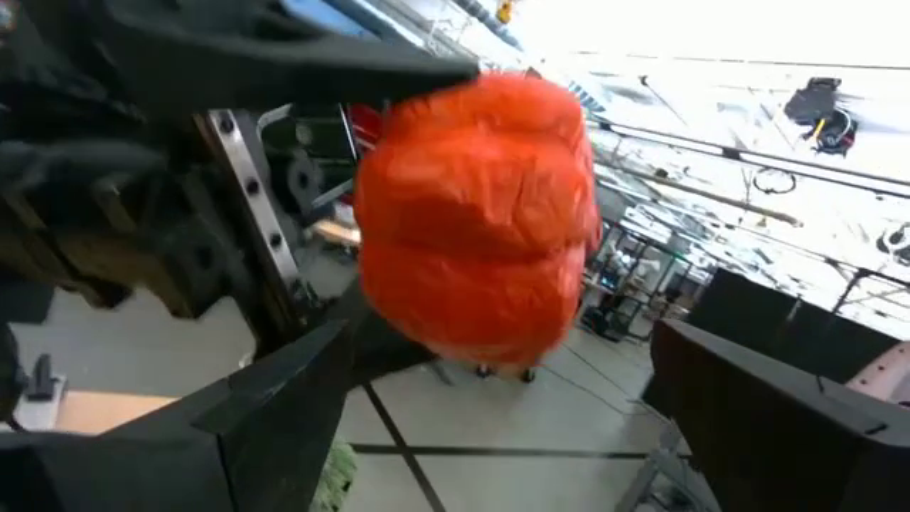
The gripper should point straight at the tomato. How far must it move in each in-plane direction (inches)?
left by 0.2 in, up by 1.1 in
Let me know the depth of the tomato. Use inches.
4.1 in
